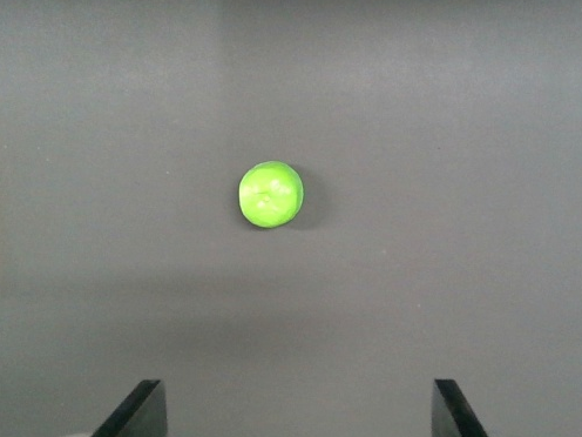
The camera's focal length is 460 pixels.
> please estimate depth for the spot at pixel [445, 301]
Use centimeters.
58.2
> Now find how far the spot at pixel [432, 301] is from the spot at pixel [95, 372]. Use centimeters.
47.1
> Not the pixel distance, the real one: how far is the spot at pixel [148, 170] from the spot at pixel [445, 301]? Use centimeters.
41.7
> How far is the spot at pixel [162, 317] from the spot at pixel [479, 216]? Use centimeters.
43.6
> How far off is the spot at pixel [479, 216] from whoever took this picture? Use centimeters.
56.2
